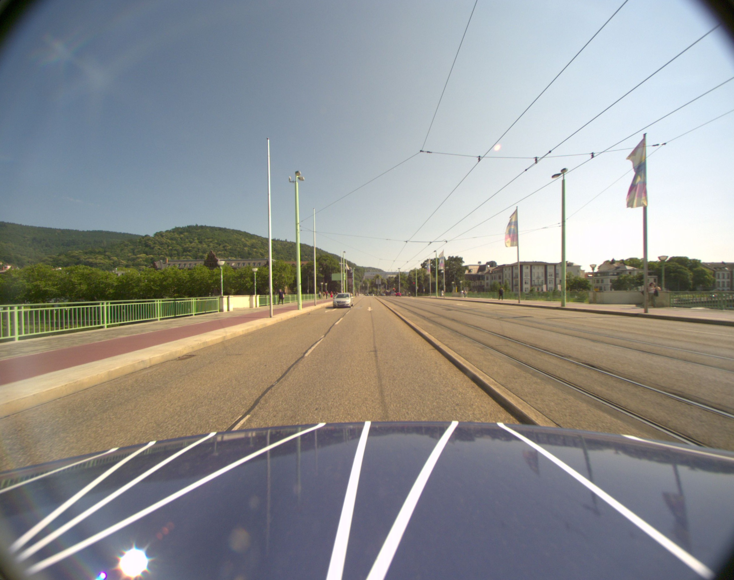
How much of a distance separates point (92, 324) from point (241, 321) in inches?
208

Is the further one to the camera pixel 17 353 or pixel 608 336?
pixel 608 336

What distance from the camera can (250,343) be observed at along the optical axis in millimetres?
8716

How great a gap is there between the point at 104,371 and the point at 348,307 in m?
21.7

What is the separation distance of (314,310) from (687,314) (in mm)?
23948

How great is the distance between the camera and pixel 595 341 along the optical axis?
770cm

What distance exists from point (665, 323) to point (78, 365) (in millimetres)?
21642

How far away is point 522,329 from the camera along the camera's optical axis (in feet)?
32.4

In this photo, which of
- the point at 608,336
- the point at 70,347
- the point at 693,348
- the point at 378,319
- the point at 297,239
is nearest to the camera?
the point at 693,348

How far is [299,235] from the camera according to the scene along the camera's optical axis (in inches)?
797

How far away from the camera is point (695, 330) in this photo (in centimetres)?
1030

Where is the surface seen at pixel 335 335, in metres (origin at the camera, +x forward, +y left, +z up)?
(9.73, 1.26, -1.62)

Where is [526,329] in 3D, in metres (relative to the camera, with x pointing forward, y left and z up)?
(9.93, -6.07, -1.42)

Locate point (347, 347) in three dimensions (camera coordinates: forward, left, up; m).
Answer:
(7.68, 0.62, -1.63)

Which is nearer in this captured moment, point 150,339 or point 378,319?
point 150,339

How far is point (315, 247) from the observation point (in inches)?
1034

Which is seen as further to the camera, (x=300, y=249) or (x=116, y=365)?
(x=300, y=249)

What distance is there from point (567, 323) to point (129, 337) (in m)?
18.1

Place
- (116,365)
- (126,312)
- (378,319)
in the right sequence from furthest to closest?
(378,319) > (126,312) > (116,365)

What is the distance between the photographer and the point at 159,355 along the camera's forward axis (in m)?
6.48

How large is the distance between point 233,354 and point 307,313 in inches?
508

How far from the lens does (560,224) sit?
804 inches

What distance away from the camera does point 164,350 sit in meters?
6.98
